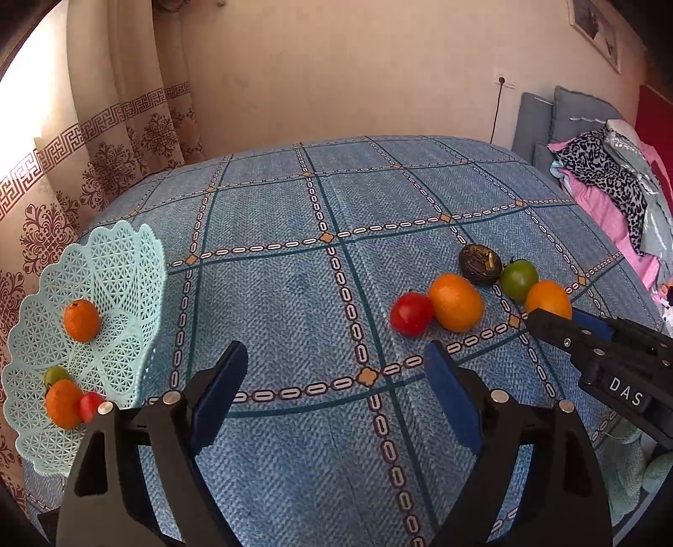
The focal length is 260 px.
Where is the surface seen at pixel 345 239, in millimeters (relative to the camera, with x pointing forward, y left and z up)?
(233, -11, 33)

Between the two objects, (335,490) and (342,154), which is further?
(342,154)

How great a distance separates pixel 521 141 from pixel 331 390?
1.693 m

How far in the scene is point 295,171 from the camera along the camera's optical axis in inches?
12.94

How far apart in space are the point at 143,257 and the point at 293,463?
0.620 feet

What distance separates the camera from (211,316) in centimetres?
17.6

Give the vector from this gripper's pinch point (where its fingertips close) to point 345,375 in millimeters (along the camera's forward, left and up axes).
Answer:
(20, -7, -26)

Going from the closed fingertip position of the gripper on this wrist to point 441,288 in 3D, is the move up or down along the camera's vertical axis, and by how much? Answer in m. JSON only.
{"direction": "up", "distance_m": 0.027}

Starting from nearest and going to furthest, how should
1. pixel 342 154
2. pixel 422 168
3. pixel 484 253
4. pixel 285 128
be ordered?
pixel 484 253 < pixel 422 168 < pixel 342 154 < pixel 285 128

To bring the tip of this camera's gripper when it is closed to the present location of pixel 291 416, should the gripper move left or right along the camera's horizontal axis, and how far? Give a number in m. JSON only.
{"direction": "left", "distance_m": 0.024}

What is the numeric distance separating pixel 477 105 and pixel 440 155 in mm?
1080

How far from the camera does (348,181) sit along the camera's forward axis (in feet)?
0.988

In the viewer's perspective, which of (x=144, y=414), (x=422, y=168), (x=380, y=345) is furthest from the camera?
(x=422, y=168)

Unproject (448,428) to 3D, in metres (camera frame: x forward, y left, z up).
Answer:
(0.123, -0.068, -0.090)

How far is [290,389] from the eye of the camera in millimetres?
144

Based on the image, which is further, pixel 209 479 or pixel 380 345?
pixel 380 345

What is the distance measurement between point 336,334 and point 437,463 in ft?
0.350

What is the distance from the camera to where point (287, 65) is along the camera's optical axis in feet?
2.521

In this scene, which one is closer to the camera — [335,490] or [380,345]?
[335,490]

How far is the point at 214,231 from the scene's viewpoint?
236 mm

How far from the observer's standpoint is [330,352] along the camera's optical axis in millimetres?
161

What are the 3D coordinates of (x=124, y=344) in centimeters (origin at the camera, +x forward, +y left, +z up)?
(15.1, 16.7, -5.5)

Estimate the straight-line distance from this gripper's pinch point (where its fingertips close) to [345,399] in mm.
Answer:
39

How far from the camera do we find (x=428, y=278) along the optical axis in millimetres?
201

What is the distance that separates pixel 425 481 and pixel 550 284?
153 mm

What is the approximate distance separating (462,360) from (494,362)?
0.026 meters

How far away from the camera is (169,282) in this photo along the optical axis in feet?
0.656
